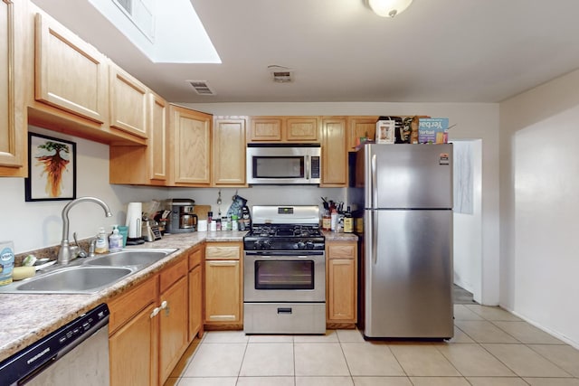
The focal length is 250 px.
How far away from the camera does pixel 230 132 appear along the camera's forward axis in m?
2.82

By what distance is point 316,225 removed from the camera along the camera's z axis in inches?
118

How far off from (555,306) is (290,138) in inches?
118

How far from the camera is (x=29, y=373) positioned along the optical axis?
0.79m

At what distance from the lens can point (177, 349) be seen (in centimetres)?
185

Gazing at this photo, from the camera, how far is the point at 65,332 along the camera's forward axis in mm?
914

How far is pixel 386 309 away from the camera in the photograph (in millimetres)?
2268

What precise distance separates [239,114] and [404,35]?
6.30ft

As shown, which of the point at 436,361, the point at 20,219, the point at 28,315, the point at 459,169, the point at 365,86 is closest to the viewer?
the point at 28,315

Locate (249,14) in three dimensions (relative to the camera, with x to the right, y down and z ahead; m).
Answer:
(-0.25, -1.10, 1.57)

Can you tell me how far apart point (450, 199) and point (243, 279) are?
6.63 feet

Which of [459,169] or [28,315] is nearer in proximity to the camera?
[28,315]

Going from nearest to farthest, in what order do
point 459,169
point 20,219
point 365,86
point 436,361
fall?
point 20,219 → point 436,361 → point 365,86 → point 459,169

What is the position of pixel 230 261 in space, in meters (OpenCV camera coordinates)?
(-0.57, 0.66, 2.45)

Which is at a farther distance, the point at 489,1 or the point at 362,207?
the point at 362,207

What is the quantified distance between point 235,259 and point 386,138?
1.85 meters

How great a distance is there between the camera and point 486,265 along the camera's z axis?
3.03 metres

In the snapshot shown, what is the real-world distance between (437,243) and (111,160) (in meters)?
2.89

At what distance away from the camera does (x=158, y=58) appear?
6.88 feet

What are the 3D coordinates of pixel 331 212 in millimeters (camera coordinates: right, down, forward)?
(481, 228, 2914)

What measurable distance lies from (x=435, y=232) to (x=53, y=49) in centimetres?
283

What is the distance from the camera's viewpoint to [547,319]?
245 cm
